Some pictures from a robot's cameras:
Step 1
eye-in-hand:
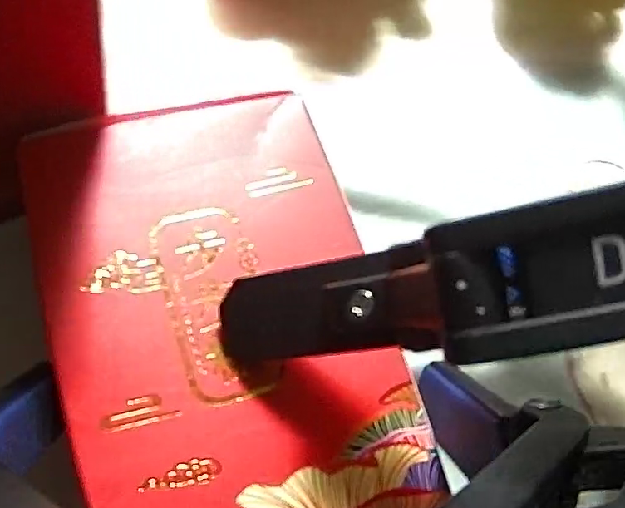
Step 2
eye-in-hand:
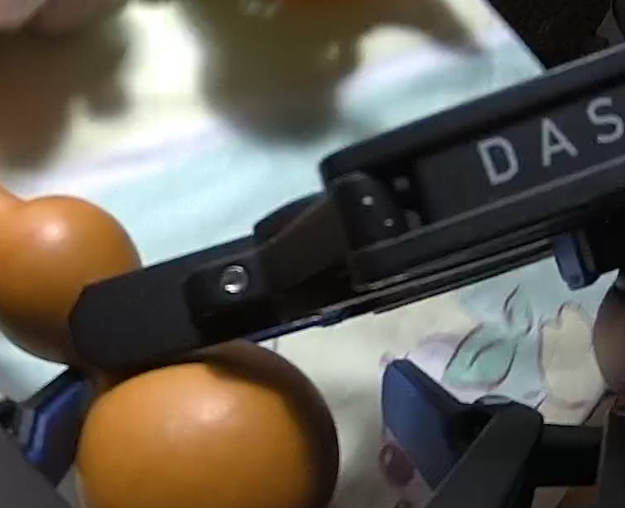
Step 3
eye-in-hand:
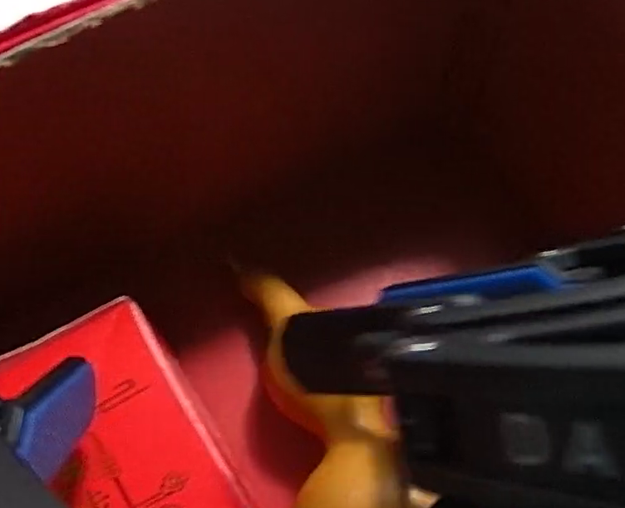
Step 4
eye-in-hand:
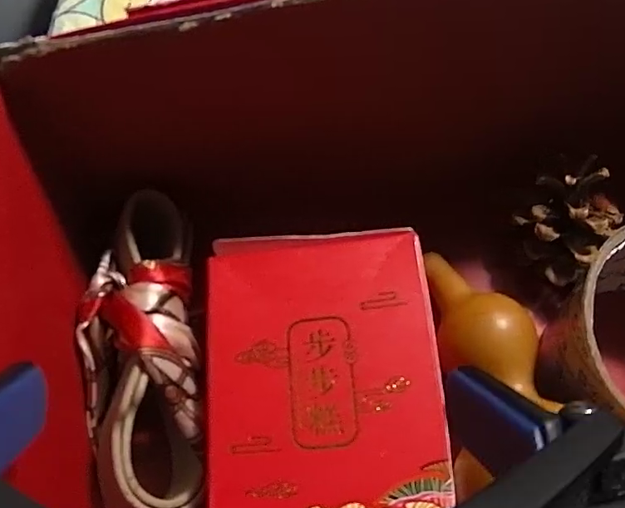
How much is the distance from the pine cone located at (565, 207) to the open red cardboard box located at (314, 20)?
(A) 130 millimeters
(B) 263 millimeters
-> A
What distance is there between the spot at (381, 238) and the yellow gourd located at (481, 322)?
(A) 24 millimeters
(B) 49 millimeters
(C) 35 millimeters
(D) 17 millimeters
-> B
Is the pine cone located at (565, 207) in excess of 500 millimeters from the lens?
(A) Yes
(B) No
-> B
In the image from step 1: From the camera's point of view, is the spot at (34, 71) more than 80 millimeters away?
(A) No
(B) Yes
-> B
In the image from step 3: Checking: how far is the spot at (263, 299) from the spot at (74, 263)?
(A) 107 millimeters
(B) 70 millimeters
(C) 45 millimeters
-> B
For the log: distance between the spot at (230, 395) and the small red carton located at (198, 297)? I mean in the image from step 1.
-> 24 millimeters
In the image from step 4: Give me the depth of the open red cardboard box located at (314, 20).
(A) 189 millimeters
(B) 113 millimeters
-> A
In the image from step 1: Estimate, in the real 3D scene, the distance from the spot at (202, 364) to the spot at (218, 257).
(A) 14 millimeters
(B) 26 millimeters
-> B
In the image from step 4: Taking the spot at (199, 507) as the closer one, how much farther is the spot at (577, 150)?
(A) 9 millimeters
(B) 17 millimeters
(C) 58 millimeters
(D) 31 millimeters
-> C
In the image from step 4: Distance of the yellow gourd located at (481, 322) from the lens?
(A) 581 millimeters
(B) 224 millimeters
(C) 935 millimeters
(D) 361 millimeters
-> B
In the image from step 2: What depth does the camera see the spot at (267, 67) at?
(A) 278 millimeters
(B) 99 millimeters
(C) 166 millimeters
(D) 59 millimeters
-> A
